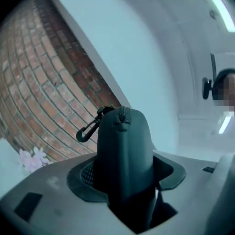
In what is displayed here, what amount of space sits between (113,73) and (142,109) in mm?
328

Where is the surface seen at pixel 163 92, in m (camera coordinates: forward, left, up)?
(0.778, -0.610, 0.340)

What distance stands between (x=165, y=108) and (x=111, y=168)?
3.334 feet

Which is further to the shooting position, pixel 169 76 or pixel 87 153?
pixel 169 76

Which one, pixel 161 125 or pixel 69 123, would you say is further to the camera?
pixel 161 125

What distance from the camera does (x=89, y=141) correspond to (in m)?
0.431

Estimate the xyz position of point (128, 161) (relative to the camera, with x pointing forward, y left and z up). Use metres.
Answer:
(0.060, -0.010, -0.043)

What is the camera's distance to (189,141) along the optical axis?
6.455 ft

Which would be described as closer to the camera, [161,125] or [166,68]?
[161,125]

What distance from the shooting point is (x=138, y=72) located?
0.456 metres

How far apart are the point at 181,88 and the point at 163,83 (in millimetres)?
1156

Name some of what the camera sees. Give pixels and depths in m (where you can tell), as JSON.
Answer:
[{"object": "case", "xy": [122, 147], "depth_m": 0.064}, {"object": "black clip", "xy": [88, 130]}]

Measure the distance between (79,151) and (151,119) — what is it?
0.617m

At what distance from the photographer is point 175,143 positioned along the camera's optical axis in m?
1.569

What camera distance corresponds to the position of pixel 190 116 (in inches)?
50.74

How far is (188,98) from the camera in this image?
1.278m

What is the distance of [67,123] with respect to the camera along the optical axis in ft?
1.168

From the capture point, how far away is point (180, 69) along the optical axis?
101.3 centimetres
